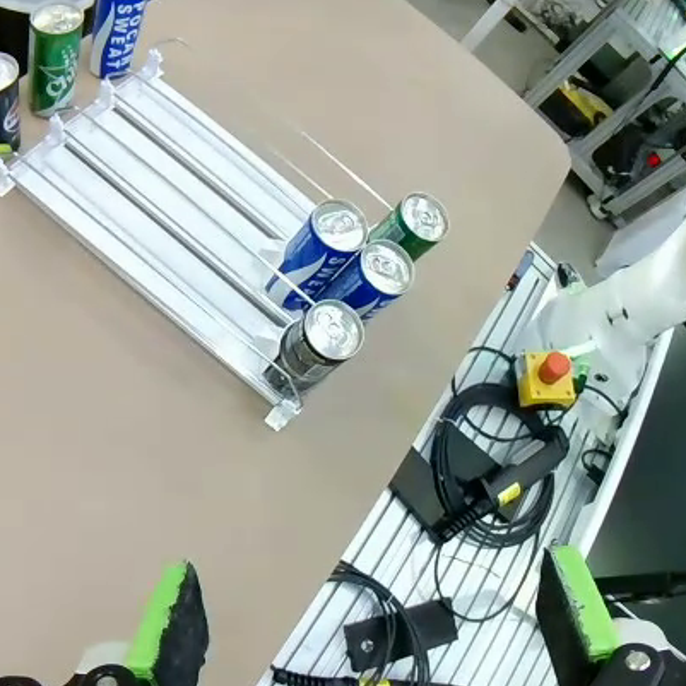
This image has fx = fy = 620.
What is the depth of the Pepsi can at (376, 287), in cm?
51.9
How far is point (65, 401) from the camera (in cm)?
52.1
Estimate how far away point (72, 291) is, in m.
0.546
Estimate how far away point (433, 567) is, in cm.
75.6
